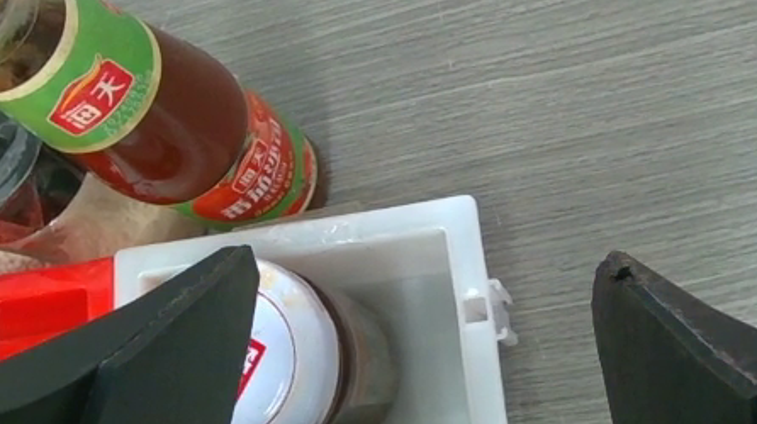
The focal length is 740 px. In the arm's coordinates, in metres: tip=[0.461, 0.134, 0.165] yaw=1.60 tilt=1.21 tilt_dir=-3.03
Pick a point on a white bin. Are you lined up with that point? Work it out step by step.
White bin: at (398, 255)
Where the gripper would land, going straight down: (471, 314)
Gap right in the image ≈ -0.025 m
Gap up in the image ≈ 0.022 m
Image right, in the arm's axes = (cos(yaw), sin(yaw)) = (cos(1.60), sin(1.60)) = (-0.029, 1.000)
Image up, in the arm's axes = (-sin(yaw), cos(yaw)) = (-1.000, -0.029)
Move = gap right · image right + gap up · image up = -0.025 · (-0.029, 1.000) + 0.022 · (-1.000, -0.029) = (-0.021, -0.026) m
Target = tip + move = (0.461, 0.134) + (-0.021, -0.026) = (0.440, 0.108) m
Length of the move = √((-0.021)² + (-0.026)²) = 0.033 m
Lined up (within 0.02 m)? 0.033 ≥ 0.02, so no
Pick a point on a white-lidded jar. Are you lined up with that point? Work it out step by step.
White-lidded jar: at (318, 373)
Where the gripper would land, going straight down: (471, 314)
Gap right in the image ≈ -0.040 m
Gap up in the image ≈ -0.017 m
Image right, in the arm's axes = (cos(yaw), sin(yaw)) = (cos(1.60), sin(1.60)) = (-0.029, 1.000)
Image up, in the arm's axes = (-sin(yaw), cos(yaw)) = (-1.000, -0.029)
Move = gap right · image right + gap up · image up = -0.040 · (-0.029, 1.000) + (-0.017) · (-1.000, -0.029) = (0.018, -0.040) m
Target = tip + move = (0.461, 0.134) + (0.018, -0.040) = (0.479, 0.094) m
Length of the move = √(0.018² + (-0.040)²) = 0.044 m
Lined up (within 0.02 m)? 0.044 ≥ 0.02, so no
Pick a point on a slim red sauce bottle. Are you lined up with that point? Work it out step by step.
Slim red sauce bottle: at (109, 85)
Where the gripper would land, going straight down: (471, 314)
Gap right in the image ≈ -0.081 m
Gap up in the image ≈ 0.050 m
Image right, in the arm's axes = (cos(yaw), sin(yaw)) = (cos(1.60), sin(1.60)) = (-0.029, 1.000)
Image up, in the arm's axes = (-sin(yaw), cos(yaw)) = (-1.000, -0.029)
Move = gap right · image right + gap up · image up = -0.081 · (-0.029, 1.000) + 0.050 · (-1.000, -0.029) = (-0.048, -0.082) m
Target = tip + move = (0.461, 0.134) + (-0.048, -0.082) = (0.413, 0.052) m
Length of the move = √((-0.048)² + (-0.082)²) = 0.095 m
Lined up (within 0.02 m)? 0.095 ≥ 0.02, so no
